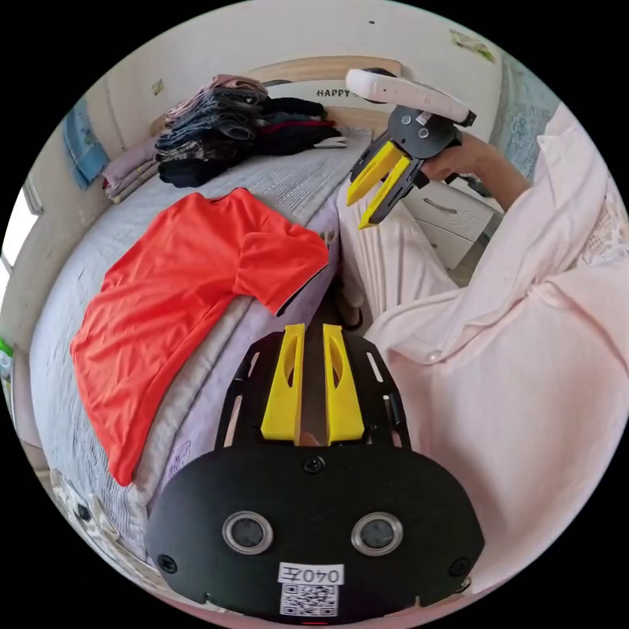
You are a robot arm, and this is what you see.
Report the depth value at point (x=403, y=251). 31.8 cm
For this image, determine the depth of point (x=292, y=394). 7.5 cm
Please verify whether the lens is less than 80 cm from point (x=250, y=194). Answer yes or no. yes
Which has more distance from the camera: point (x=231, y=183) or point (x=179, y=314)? point (x=231, y=183)
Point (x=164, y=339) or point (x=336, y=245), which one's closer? point (x=164, y=339)
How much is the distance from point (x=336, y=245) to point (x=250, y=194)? 26.0 cm
